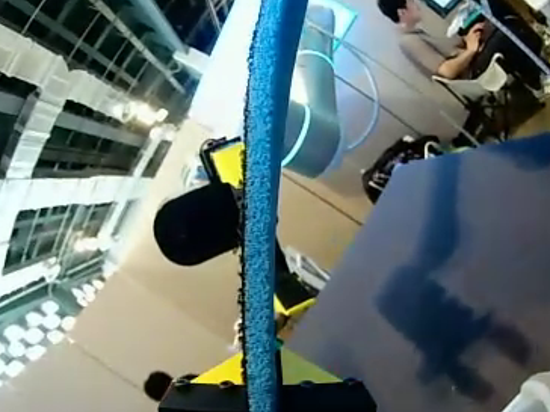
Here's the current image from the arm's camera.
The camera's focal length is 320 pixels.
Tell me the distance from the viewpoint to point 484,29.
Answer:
Roughly 1.409m.
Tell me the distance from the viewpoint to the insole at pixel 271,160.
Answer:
Roughly 0.061m.
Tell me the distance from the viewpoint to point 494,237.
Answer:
Roughly 0.389m.
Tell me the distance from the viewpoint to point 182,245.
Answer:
Roughly 0.284m.
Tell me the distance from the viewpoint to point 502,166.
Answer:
Roughly 0.450m.
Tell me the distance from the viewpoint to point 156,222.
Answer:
Roughly 0.274m.
